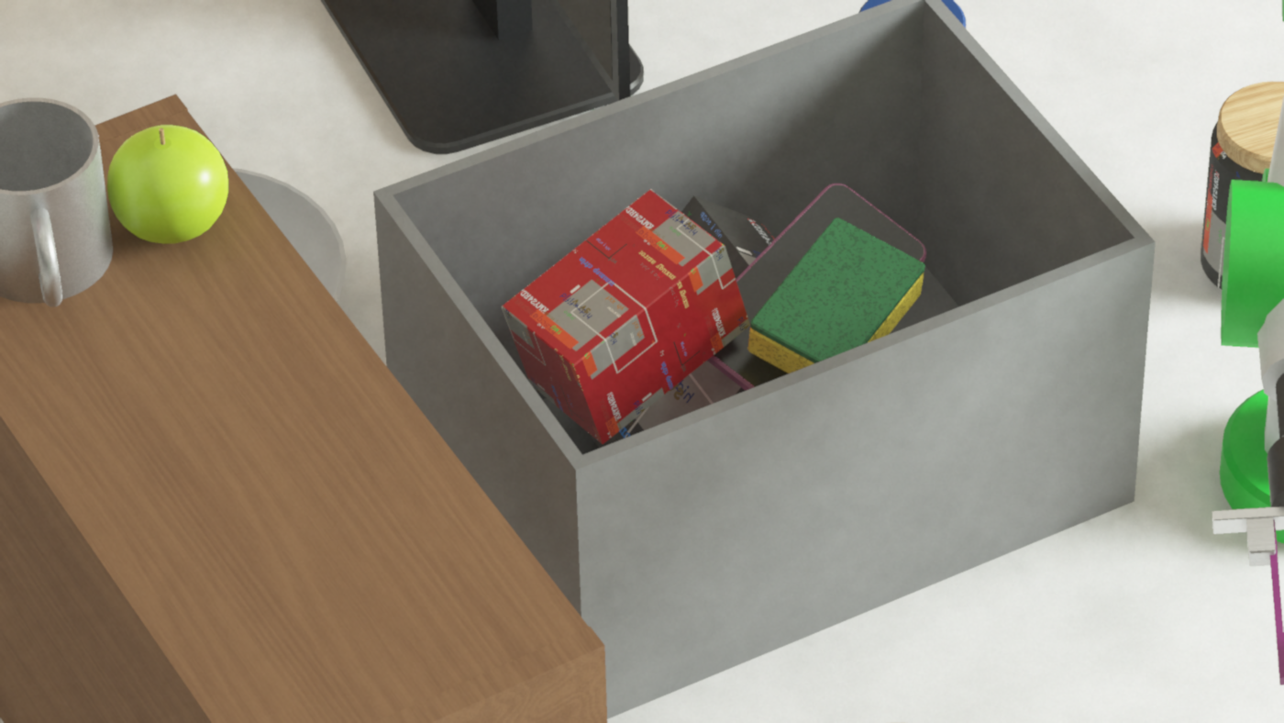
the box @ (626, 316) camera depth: 2.77 m
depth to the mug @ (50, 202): 2.57 m
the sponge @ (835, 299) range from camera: 2.82 m
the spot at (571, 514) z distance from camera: 2.72 m
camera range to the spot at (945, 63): 2.97 m
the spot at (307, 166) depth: 3.19 m
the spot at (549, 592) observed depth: 2.47 m
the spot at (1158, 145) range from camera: 3.19 m
